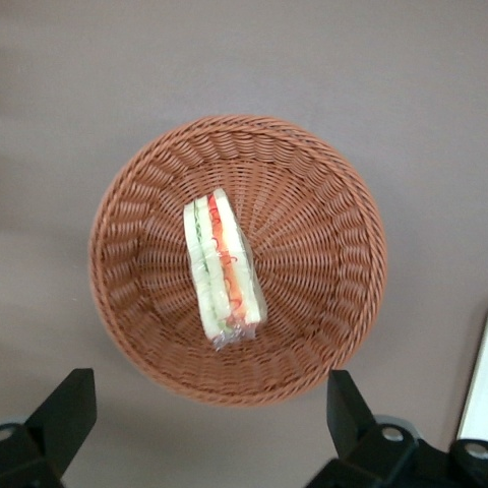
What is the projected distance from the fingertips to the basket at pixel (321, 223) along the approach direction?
Approx. 26.6 cm.

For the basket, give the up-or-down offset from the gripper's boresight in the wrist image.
3.7 cm up.

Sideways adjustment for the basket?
9.7 cm to the right.

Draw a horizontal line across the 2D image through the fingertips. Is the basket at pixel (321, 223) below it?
No.

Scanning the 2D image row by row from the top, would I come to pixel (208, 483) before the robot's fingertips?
No.

